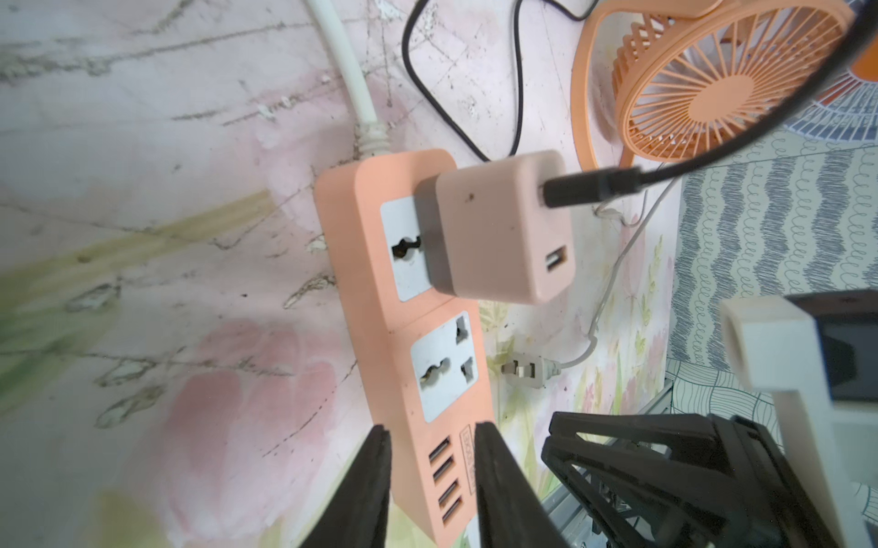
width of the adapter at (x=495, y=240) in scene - 5 cm
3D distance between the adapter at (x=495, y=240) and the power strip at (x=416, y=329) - 5 cm
